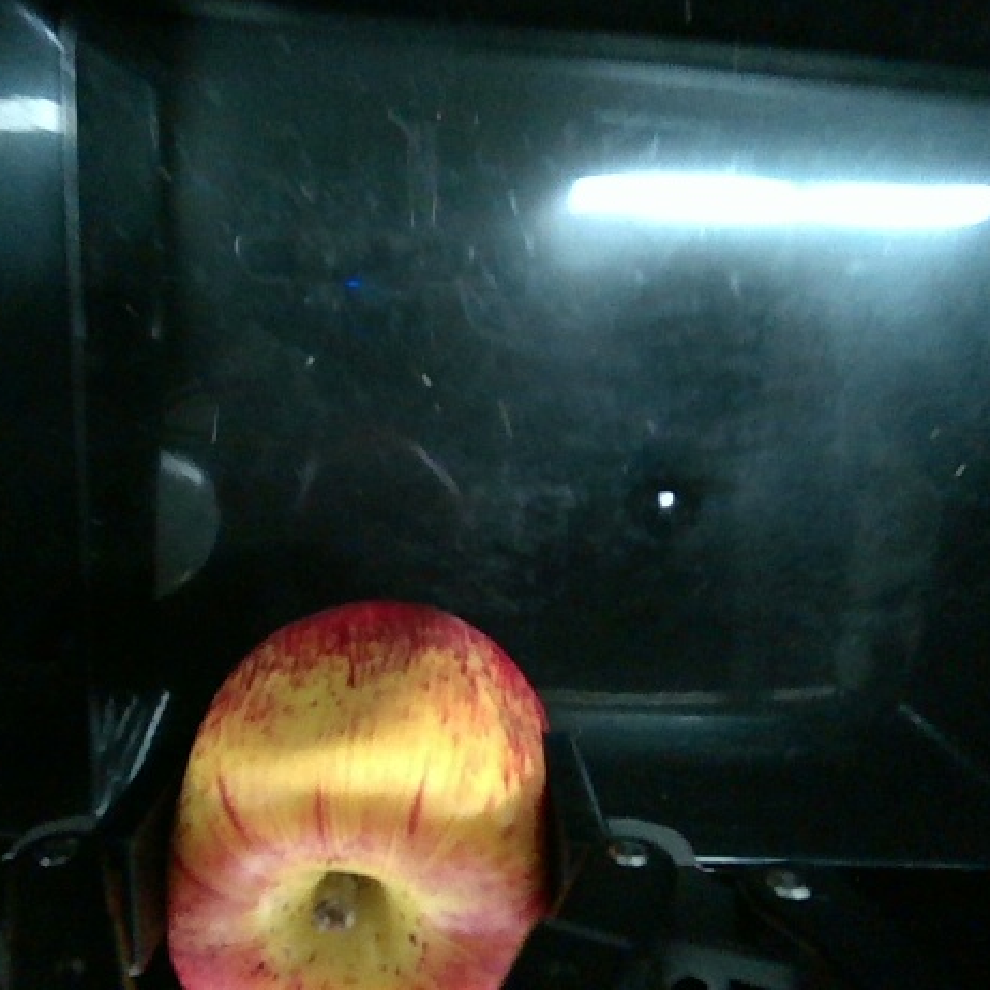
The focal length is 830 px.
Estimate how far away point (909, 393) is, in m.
0.210
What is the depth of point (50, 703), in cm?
19.7
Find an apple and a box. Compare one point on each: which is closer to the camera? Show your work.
Apple: pixel (356, 796), depth ≈ 11.6 cm
Box: pixel (628, 455), depth ≈ 21.1 cm
Compare the depths: 11.6 < 21.1
Closer: apple
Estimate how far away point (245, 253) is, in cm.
19.3
